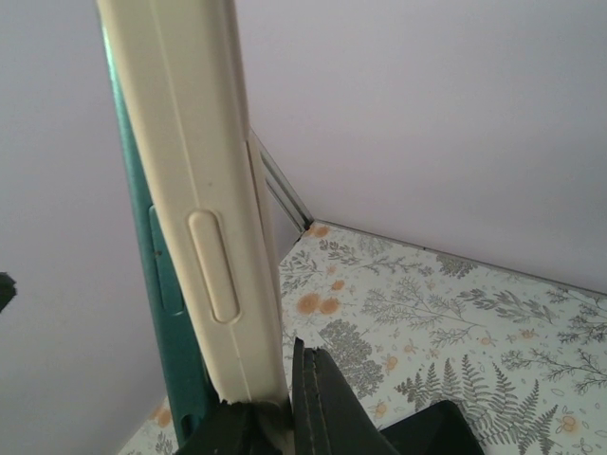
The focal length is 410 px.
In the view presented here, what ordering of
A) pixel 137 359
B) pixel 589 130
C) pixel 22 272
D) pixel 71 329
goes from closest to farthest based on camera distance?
pixel 589 130 → pixel 22 272 → pixel 71 329 → pixel 137 359

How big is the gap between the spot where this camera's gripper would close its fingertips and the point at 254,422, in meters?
0.026

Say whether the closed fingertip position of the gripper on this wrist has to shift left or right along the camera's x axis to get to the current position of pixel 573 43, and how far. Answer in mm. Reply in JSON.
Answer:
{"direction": "right", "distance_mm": 183}

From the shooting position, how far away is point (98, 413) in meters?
0.644

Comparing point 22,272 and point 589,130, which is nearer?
point 589,130

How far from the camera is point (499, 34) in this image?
0.307 m

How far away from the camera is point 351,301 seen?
0.603 metres

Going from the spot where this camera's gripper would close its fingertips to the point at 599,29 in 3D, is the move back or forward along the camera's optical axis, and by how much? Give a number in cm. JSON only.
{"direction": "forward", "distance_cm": 17.2}

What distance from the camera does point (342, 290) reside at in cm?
62.8

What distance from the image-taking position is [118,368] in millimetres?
651

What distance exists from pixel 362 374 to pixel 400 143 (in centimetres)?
28.4

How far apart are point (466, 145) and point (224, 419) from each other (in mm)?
403

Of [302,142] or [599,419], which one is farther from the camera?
[302,142]

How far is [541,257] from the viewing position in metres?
0.468

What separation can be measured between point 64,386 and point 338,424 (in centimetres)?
69.5

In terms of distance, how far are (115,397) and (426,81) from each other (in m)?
0.660

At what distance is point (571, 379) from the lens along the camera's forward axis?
0.402 metres

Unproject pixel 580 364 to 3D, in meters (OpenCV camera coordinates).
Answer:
(0.268, 0.133, 0.408)

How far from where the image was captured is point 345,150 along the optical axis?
0.555 metres

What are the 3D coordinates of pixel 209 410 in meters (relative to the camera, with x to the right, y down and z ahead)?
(-0.017, 0.032, 0.070)

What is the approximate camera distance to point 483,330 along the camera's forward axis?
47.9cm

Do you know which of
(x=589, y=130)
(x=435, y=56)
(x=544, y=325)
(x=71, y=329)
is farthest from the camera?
(x=71, y=329)

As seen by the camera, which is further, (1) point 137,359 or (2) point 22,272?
(1) point 137,359

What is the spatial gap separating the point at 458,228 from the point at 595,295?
6.08 inches

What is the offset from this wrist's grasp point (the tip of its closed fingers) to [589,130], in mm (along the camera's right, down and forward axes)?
(219, -108, 225)

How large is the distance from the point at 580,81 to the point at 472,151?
121 mm

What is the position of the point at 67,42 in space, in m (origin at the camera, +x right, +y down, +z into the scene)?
(-0.315, -0.248, 0.522)
